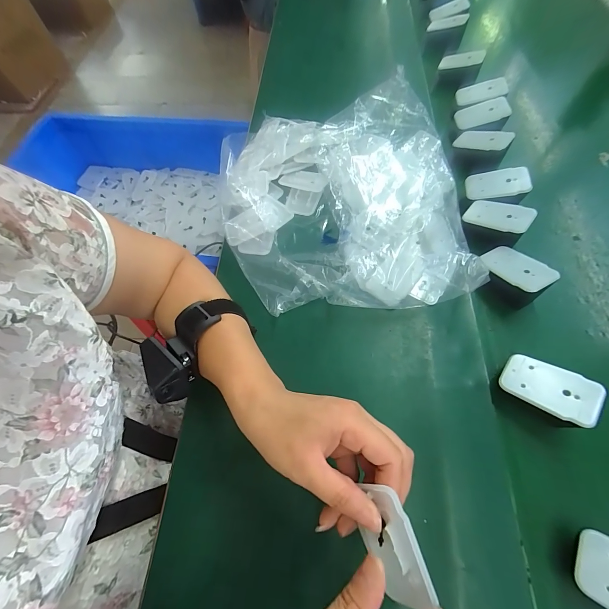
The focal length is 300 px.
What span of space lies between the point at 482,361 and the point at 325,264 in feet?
0.620

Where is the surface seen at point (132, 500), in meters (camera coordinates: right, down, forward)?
(-0.157, 0.178, 0.274)

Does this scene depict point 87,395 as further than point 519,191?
No

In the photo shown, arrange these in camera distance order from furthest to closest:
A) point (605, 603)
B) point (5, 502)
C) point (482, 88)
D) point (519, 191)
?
point (482, 88)
point (519, 191)
point (605, 603)
point (5, 502)

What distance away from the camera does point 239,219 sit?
384 mm

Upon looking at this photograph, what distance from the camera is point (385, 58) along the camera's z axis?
59.7cm

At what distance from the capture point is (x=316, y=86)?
0.674 metres

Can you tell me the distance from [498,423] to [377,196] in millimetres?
278

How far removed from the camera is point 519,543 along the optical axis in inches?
9.51

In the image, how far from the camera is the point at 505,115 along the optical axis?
1.367 ft

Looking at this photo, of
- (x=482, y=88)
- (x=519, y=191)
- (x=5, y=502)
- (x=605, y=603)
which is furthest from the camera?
(x=482, y=88)

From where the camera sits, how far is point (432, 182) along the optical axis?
1.235 ft

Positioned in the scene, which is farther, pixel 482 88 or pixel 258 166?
pixel 482 88

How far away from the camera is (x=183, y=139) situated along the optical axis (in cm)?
71.3

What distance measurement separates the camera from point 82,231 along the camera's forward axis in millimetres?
212

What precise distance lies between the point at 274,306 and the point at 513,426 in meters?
0.262

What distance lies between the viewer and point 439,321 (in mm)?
322

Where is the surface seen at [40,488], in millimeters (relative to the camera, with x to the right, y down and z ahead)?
(-153, 106, 174)

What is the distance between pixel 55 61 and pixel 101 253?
207.9 cm

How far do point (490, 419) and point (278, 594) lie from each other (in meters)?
0.233

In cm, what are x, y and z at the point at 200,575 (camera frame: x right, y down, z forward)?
(-8.3, 21.6, 24.1)

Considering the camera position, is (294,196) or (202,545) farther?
(294,196)

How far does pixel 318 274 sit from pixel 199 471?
8.94 inches
